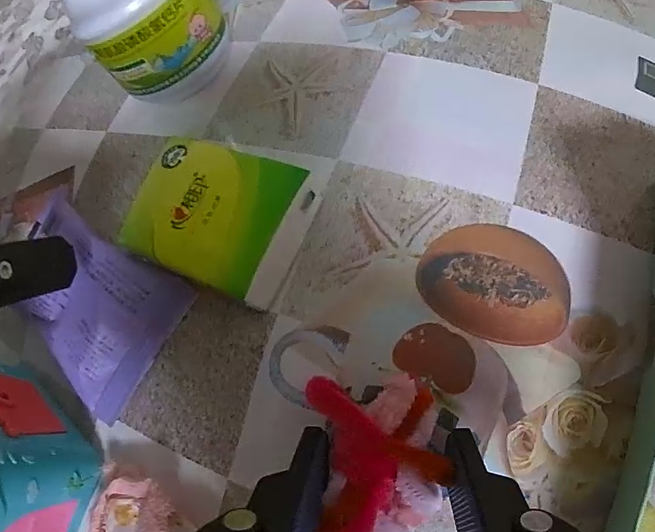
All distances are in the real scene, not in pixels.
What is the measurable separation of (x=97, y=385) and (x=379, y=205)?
12.5 cm

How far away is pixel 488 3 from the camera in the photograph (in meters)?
0.173

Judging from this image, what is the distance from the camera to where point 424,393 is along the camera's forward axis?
12.6 cm

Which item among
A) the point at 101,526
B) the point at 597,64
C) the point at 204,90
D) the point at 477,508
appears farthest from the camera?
the point at 204,90

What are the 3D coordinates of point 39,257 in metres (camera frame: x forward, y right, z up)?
(0.119, -0.095, 0.006)

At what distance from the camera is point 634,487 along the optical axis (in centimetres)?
8.6

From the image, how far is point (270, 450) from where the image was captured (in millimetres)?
135

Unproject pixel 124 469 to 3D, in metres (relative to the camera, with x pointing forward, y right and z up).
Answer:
(0.138, -0.080, -0.073)

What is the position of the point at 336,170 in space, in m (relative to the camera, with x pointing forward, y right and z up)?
(0.160, 0.003, 0.036)

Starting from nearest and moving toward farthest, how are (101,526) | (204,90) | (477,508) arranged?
(477,508)
(101,526)
(204,90)

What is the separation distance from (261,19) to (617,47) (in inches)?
6.97

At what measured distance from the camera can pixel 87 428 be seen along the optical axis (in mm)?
155

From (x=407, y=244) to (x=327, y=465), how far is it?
78mm

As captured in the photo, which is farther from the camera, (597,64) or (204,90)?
(204,90)

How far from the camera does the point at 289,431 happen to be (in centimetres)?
13.6

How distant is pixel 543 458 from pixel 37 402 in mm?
193

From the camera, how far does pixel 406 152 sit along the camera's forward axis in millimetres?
156

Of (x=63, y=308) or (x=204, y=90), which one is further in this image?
(x=204, y=90)

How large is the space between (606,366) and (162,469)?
16.4 centimetres

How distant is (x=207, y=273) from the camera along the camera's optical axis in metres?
0.134

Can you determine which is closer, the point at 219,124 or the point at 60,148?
the point at 219,124

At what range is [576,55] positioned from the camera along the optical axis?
15.4 centimetres

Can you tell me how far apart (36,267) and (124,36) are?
0.096 m
